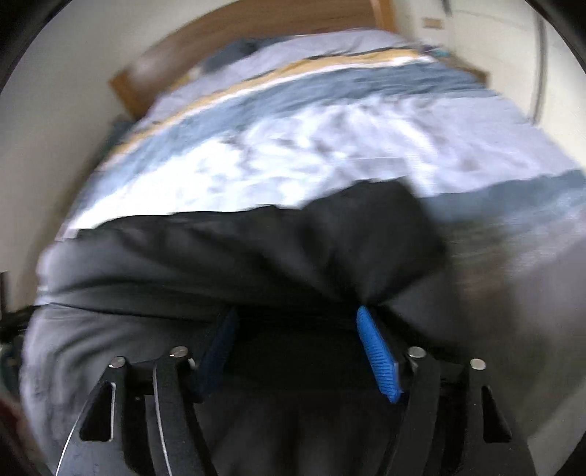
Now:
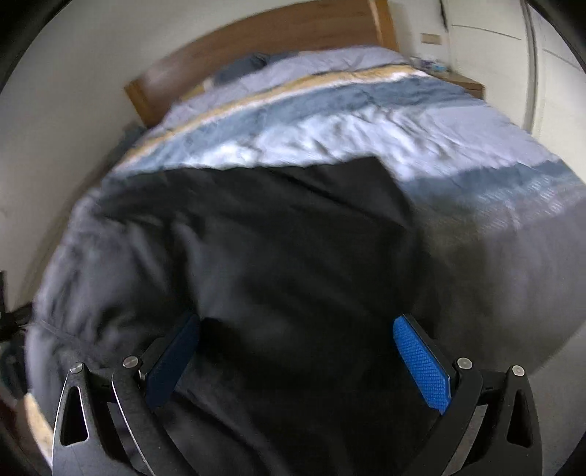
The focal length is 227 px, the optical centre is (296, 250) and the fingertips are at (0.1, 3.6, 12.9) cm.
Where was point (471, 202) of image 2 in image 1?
[502, 225]
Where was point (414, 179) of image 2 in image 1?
[439, 194]
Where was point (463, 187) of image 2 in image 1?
[492, 205]
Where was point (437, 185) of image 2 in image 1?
[465, 202]
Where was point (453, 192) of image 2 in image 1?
[483, 212]
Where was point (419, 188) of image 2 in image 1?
[444, 207]
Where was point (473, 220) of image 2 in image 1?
[503, 249]
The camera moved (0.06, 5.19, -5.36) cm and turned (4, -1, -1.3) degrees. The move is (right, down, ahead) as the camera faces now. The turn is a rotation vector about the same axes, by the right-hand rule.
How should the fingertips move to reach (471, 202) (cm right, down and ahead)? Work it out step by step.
Same point in image 1: (502, 225)
Lens distortion: too large to triangulate
Depth by eye ≈ 21.1 cm
Right of the camera ≈ 21.4 cm
Down from the camera ≈ -5.9 cm
From the fingertips = (right, down, depth) − fingertips = (21.4, -5.9, 21.1) − (0.1, 3.6, 12.9) = (21.3, -9.5, 8.2) cm
Is that point where the fingertips would close? no
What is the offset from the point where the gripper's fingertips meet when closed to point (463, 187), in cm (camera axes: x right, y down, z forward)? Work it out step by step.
Same point in image 1: (492, 205)
Lens distortion: too large to triangulate
Depth by eye ≈ 22.8 cm
Right of the camera ≈ 21.7 cm
Down from the camera ≈ -8.3 cm
From the fingertips = (right, down, depth) − fingertips = (21.7, -8.3, 22.8) − (0.1, 3.6, 12.9) = (21.6, -11.9, 9.9) cm
Is that point where the fingertips would close? no
